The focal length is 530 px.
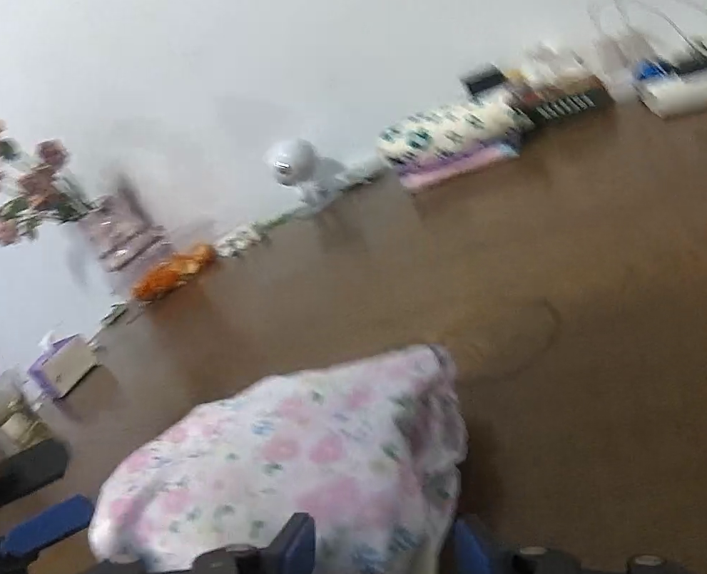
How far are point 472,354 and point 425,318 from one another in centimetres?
6.9

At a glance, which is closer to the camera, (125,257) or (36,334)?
(125,257)

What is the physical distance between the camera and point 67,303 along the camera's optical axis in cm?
142.7

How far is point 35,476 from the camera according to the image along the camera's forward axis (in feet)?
0.589

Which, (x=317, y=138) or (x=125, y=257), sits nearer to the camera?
(x=317, y=138)

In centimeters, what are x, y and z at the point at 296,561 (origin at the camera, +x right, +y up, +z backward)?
(-1.2, -5.4, -9.5)

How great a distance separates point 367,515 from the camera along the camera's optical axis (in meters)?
0.137

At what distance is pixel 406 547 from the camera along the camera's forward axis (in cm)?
13.2

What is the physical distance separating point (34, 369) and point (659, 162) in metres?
0.940

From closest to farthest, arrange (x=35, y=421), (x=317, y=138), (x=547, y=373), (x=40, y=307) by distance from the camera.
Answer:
1. (x=547, y=373)
2. (x=35, y=421)
3. (x=317, y=138)
4. (x=40, y=307)

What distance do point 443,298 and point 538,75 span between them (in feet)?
1.435

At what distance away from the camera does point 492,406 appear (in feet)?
0.781

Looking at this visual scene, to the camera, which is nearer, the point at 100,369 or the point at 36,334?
the point at 100,369

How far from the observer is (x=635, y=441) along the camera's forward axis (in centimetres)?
17.6

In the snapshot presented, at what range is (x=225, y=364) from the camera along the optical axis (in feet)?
1.567

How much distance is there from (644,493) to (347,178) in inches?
30.23

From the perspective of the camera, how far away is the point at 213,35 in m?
0.857

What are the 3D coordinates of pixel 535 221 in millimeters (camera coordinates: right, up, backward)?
(140, 55, -397)

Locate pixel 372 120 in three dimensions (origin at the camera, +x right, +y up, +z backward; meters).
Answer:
(0.027, 0.279, -0.857)

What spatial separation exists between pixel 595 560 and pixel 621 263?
0.639 ft

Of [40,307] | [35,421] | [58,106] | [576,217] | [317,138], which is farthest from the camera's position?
[40,307]

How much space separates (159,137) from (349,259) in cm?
67.7

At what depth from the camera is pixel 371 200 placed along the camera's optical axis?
0.729 metres
